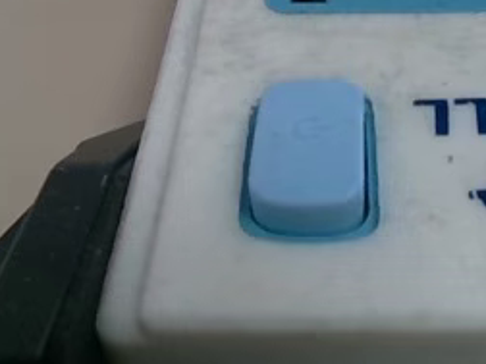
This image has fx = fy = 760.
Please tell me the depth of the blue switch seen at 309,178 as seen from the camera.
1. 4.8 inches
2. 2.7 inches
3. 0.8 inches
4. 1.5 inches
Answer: 2.
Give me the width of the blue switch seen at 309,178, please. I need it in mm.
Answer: 11 millimeters
